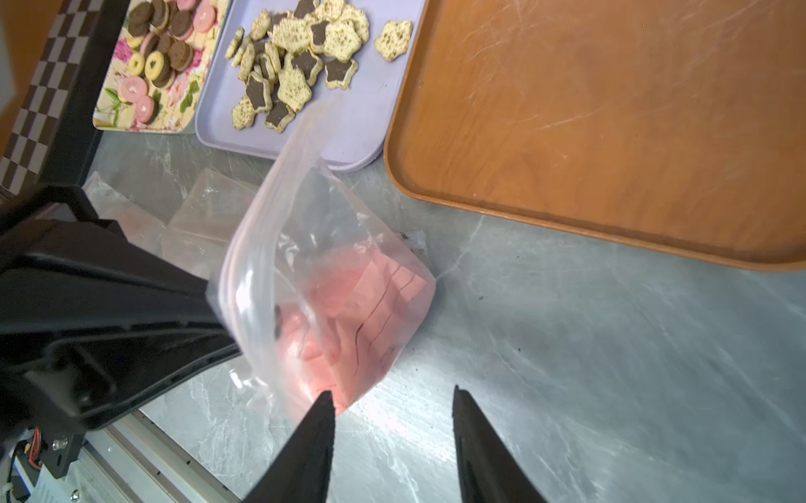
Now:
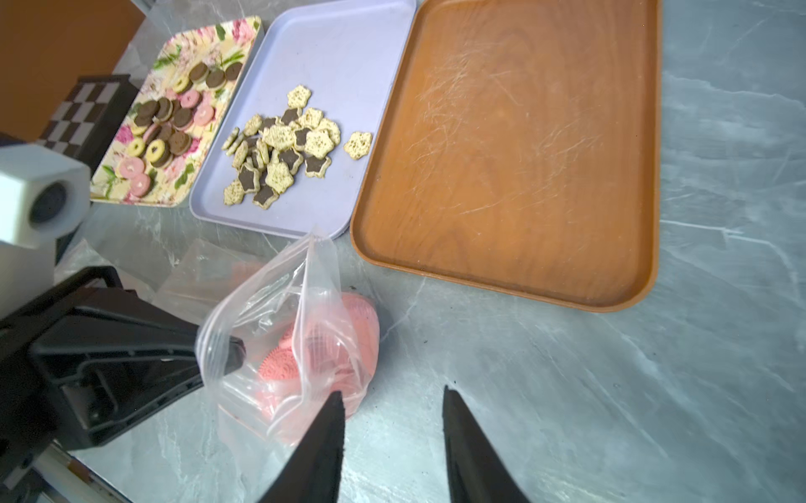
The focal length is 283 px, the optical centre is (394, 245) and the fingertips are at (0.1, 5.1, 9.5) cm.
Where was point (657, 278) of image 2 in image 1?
out of view
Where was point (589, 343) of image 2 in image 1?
[728, 312]
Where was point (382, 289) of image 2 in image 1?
[425, 231]
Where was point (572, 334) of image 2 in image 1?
[701, 299]
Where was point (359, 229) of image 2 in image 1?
[396, 154]
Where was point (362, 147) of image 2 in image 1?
[399, 42]
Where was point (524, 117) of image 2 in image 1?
out of view
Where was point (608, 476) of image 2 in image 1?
[738, 489]
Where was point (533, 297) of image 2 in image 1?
[645, 246]
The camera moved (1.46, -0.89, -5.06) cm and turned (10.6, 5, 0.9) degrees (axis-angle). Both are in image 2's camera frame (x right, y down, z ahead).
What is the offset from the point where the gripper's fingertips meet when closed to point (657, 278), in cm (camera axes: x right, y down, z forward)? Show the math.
In image 1: out of view, so can't triangulate
Depth ≈ 18.6 cm
Right of the camera ≈ 17.4 cm
Down from the camera ≈ 2.0 cm
From the fingertips = (right, down, depth) - fingertips = (17.4, 2.0, 18.6) - (0.1, 5.1, 9.5) = (17.3, -3.1, 9.1) cm
Between the fingers? no
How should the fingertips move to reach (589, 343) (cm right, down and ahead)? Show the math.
In image 1: (728, 312)
Lens distortion: small
Without the rotation = (728, 312) rotated by (-10.6, -5, -0.9) degrees = (692, 356)
Parallax in x = 692 - 589 = 103 px
Pixels from centre = 692 - 394 = 298 px
Depth = (focal length × move right - pixels from centre × move ahead) / parallax = (283 × 1.46 - 298 × (-5.06)) / 103 = (413.18 - (-1507.88)) / 103 = 1921.06 / 103 = 18.7 cm
Right of the camera ≈ 13.0 cm
Down from the camera ≈ 6.0 cm
From the fingertips = (right, down, depth) - fingertips = (13.0, 6.0, 18.7) - (0.1, 5.1, 9.5) = (12.9, 0.9, 9.2) cm
Between the fingers? no
